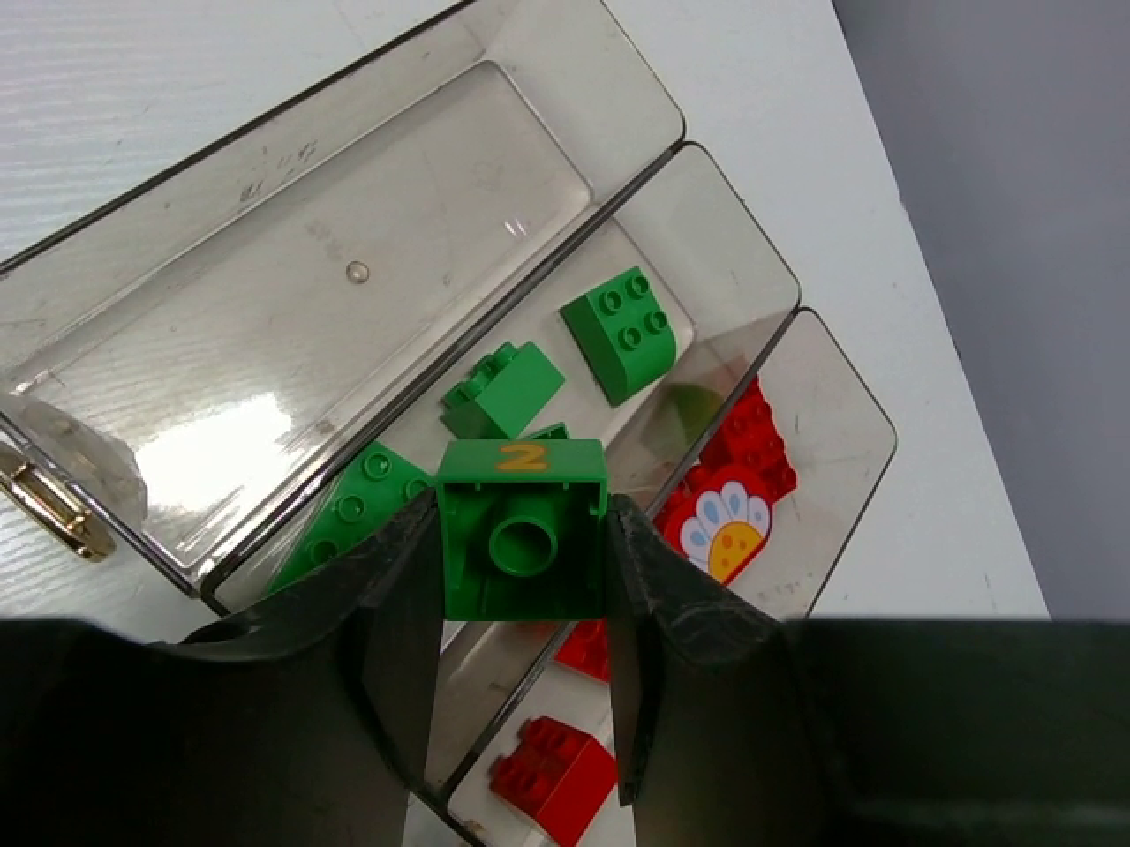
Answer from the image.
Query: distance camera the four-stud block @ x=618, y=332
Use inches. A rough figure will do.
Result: about 11in
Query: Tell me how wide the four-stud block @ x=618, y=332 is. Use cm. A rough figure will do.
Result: about 4cm
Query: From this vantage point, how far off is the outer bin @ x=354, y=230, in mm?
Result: about 248mm
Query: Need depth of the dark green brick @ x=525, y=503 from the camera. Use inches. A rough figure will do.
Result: about 5in
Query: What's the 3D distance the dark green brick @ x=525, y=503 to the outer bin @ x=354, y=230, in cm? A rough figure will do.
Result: about 16cm
